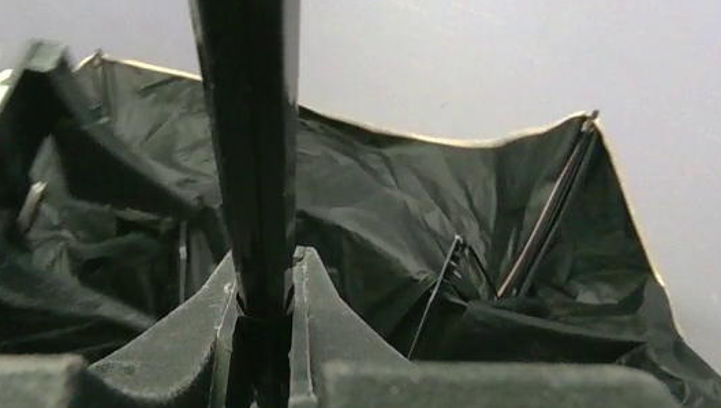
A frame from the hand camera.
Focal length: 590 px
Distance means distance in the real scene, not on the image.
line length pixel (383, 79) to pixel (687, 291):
38.0 cm
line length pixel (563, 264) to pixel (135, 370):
32.1 cm
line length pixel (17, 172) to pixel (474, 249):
26.6 cm
